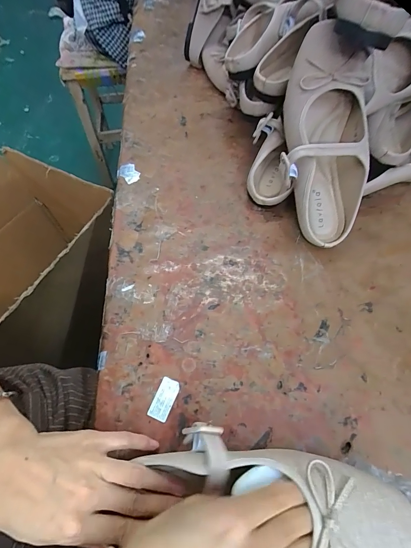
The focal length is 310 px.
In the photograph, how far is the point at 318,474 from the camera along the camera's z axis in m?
0.242

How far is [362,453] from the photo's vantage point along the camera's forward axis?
28.3 centimetres

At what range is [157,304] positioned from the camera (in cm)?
37.1

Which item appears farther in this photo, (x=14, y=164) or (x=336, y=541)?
(x=14, y=164)

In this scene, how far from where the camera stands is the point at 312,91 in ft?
1.124

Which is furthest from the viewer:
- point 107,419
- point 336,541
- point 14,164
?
point 14,164

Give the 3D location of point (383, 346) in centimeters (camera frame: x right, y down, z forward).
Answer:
(19.3, 7.9, 33.3)

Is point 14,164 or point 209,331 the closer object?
point 209,331

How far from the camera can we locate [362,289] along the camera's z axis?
36.8 centimetres

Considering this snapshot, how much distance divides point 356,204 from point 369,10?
182 mm

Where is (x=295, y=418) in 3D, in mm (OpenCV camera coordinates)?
(88, 143, 302)

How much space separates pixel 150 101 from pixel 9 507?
60.2 centimetres

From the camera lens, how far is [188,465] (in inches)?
9.66

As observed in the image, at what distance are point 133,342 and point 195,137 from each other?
366 millimetres

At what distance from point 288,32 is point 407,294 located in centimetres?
38.5

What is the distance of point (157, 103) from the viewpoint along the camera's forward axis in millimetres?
565

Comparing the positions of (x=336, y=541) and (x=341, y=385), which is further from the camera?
(x=341, y=385)

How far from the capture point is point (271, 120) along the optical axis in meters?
0.404

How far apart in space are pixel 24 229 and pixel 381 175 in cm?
103.8

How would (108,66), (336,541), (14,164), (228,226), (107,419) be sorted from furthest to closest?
(108,66) → (14,164) → (228,226) → (107,419) → (336,541)

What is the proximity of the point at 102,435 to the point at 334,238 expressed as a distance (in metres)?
0.331

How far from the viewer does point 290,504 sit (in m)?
0.224

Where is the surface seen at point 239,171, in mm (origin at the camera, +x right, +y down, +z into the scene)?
(53, -158, 473)
